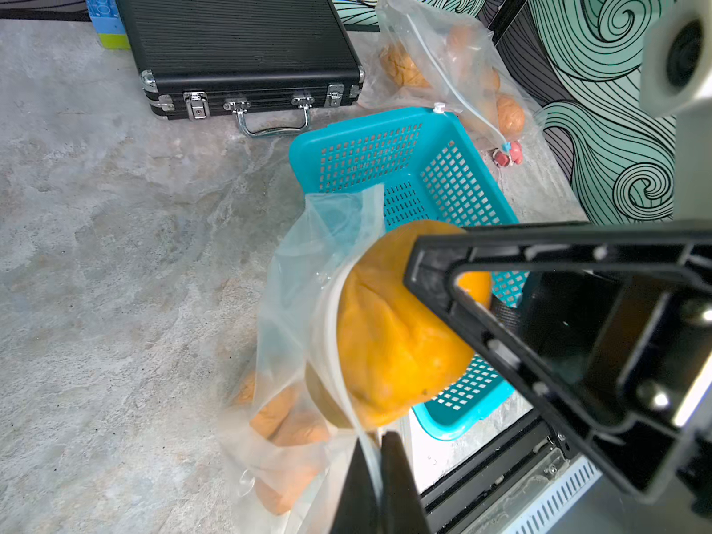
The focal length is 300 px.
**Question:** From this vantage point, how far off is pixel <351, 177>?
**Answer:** ~44.8 cm

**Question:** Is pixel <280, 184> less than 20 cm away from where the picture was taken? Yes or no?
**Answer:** no

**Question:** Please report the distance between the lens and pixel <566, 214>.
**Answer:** ~61.1 cm

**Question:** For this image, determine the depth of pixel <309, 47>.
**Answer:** ~45.6 cm

